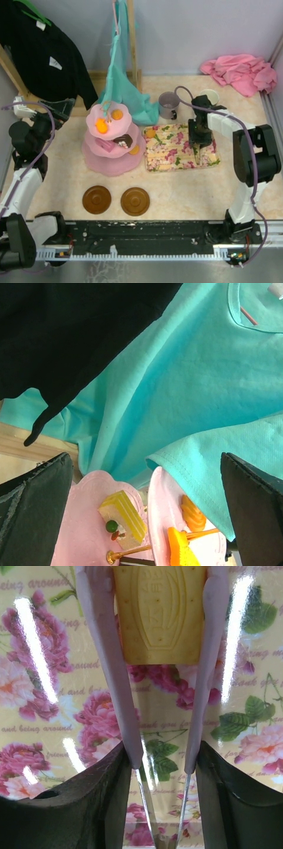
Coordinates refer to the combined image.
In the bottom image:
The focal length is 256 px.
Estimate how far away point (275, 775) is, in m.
0.17
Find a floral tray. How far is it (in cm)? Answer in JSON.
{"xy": [10, 684], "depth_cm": 13.3}
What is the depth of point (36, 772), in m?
0.17
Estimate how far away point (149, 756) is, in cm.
15.8
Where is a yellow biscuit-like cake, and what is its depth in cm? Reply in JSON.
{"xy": [160, 613], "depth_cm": 10.1}
